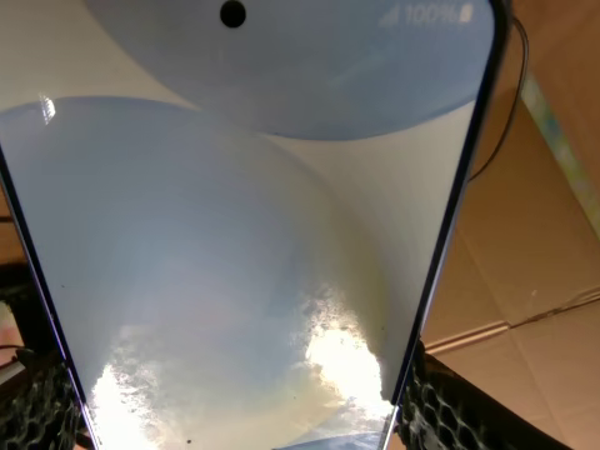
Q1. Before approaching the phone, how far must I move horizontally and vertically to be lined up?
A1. left 0.1 inches and up 2.2 inches

